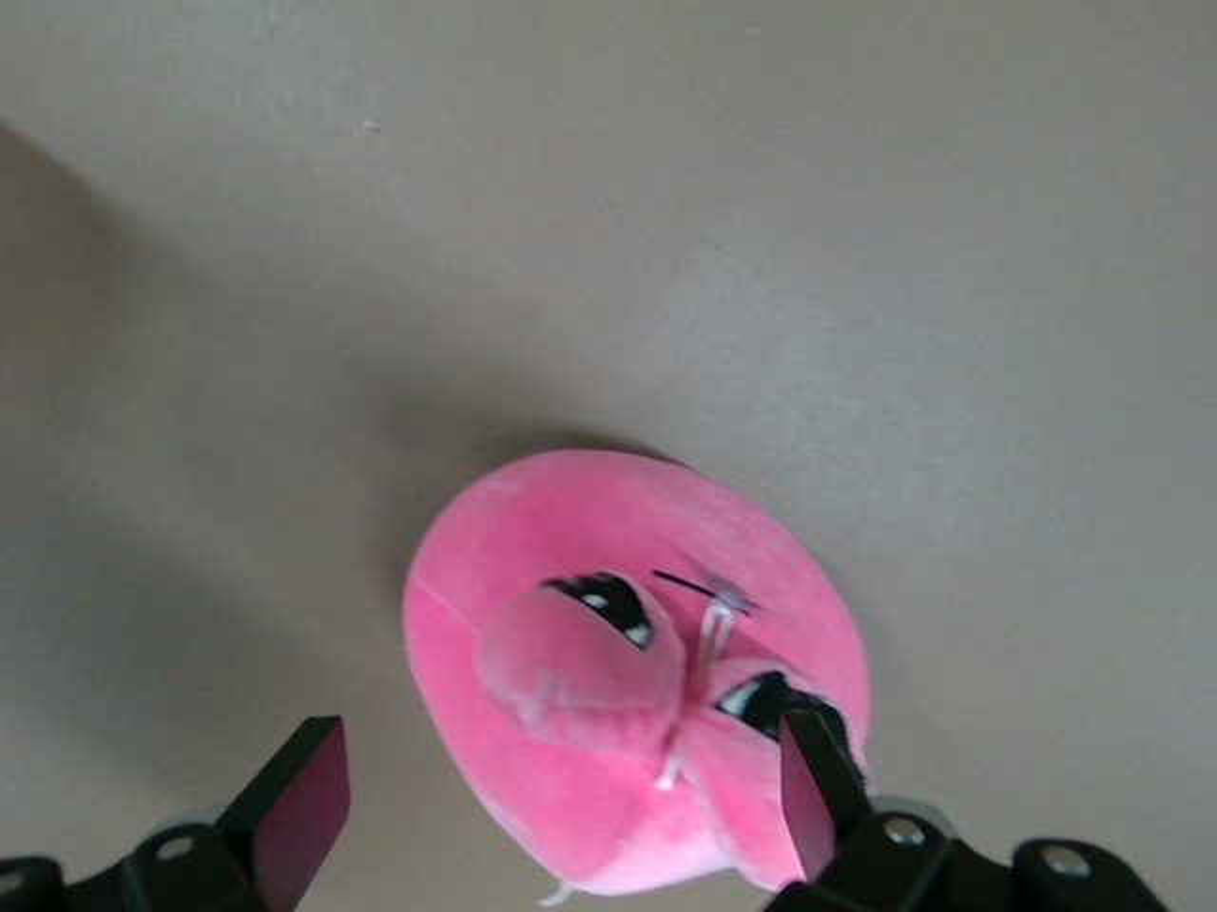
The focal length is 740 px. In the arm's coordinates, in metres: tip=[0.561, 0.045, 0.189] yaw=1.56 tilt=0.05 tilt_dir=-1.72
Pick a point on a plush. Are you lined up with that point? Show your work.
Plush: pixel (618, 626)
Going straight down, the gripper lands at: (564, 726)
Error right in the picture ≈ 0.013 m
Error up in the picture ≈ 0.018 m
Picture right, in the arm's axes = (cos(yaw), sin(yaw)) = (cos(1.56), sin(1.56)) = (0.011, 1.000)
Picture up, in the arm's axes = (-sin(yaw), cos(yaw)) = (-1.000, 0.011)
Move = error right * picture right + error up * picture up = 0.013 * (0.011, 1.000) + 0.018 * (-1.000, 0.011) = (-0.018, 0.013) m
New position = tip + move = (0.561, 0.045) + (-0.018, 0.013) = (0.543, 0.058) m
Length of the move = sqrt((-0.018)^2 + 0.013^2) = 0.022 m
Lined up (within 0.02 m)? 0.022 >= 0.02, so no
